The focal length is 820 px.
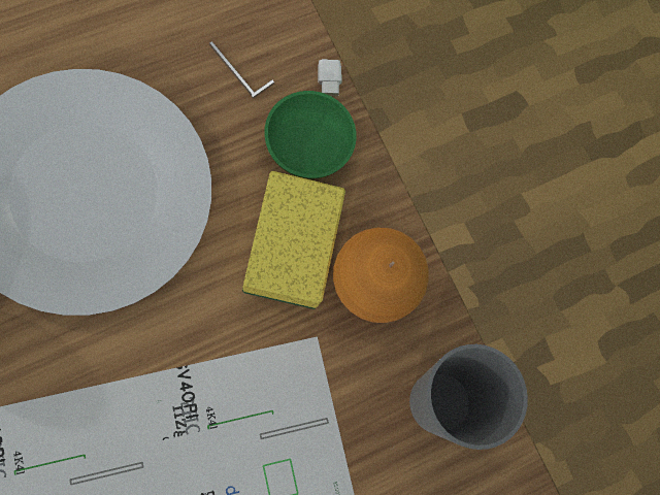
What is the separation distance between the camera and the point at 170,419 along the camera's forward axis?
66.4cm

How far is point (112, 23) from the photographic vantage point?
736 millimetres

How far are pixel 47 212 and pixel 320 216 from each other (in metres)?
0.228

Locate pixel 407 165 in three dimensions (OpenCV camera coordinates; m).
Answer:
(0.146, -0.154, 1.555)

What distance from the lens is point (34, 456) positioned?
0.643 metres

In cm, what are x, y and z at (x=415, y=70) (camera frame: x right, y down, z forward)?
(16.5, -34.3, 160.3)

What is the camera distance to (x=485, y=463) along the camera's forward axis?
0.693 metres

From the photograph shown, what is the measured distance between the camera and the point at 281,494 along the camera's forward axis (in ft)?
2.176

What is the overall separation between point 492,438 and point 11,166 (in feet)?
1.468

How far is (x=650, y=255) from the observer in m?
1.584

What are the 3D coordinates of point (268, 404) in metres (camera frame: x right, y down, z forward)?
(-0.051, 0.130, 0.678)

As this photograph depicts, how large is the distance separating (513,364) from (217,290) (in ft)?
0.820

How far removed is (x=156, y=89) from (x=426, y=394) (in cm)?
35.7

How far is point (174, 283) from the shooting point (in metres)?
0.690

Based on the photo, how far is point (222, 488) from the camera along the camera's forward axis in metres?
0.658

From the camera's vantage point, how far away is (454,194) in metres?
1.555

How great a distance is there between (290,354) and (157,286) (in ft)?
0.407

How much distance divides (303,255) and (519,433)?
239mm
